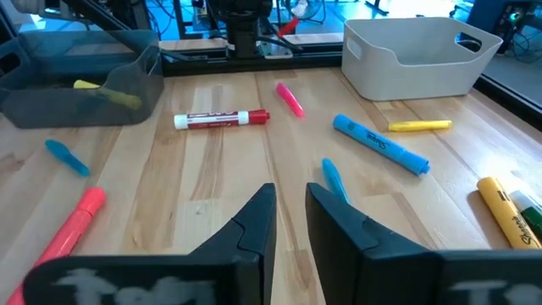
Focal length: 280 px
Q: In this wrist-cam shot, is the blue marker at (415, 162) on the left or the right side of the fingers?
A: right
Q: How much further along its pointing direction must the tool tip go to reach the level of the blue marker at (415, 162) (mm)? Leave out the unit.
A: 170
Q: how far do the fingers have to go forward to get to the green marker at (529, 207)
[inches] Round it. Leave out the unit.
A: 4
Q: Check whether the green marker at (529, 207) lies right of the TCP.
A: yes
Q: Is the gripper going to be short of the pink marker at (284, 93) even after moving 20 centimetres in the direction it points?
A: yes
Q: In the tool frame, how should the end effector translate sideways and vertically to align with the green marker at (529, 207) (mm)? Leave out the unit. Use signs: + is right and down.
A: [218, 76]
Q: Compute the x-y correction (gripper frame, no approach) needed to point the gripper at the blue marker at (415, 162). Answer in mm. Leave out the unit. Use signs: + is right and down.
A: [143, 58]
